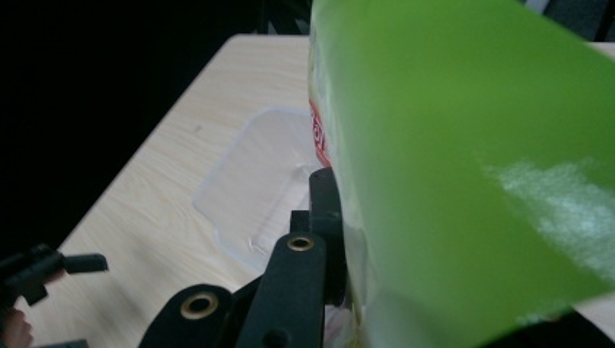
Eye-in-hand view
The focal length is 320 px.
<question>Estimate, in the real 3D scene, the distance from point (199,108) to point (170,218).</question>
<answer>Looks like 8.3 inches.</answer>
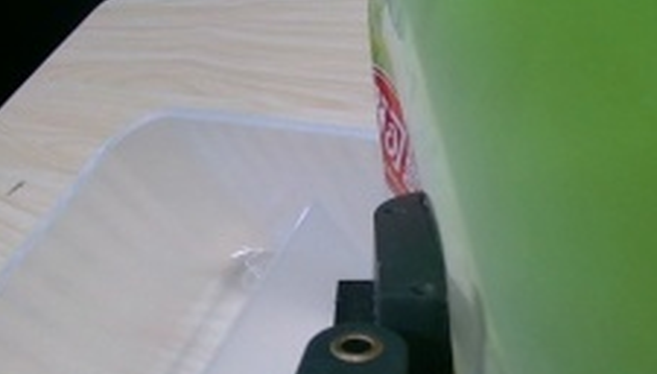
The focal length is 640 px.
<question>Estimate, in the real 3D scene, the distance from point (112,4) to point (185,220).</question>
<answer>Looks like 15.0 inches.</answer>
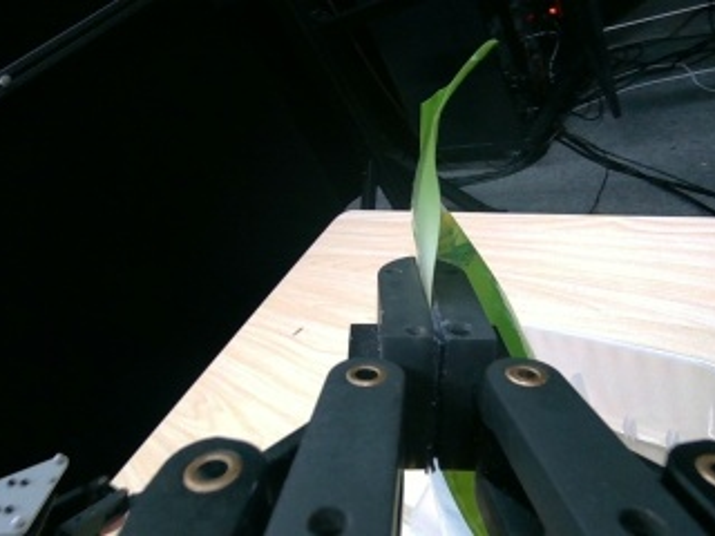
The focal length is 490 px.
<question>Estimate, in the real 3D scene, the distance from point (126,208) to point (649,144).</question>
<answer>Looks like 56.9 inches.</answer>
